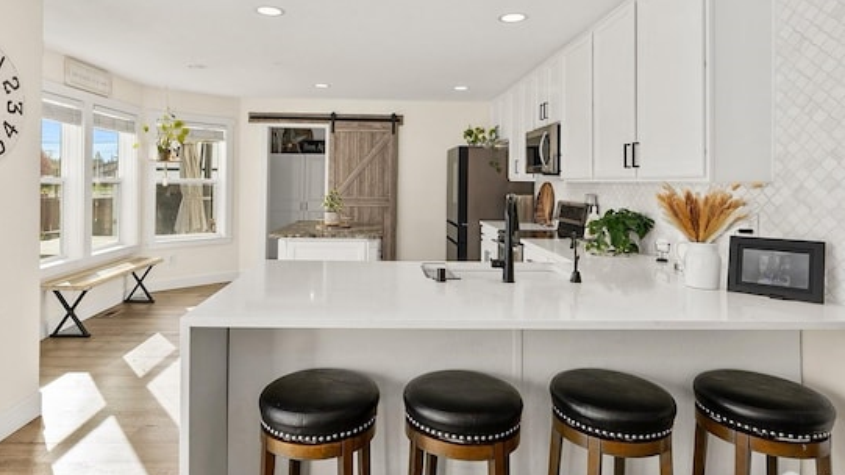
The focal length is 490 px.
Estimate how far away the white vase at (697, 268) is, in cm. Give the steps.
Edges: (700, 242), (700, 289)
Actual span: about 19.6 cm
Span in pixels = 289 - 242 = 47 px
Depth = focal length * actual span / span in pixels = 490 * 19.6 / 47 = 204.3 cm
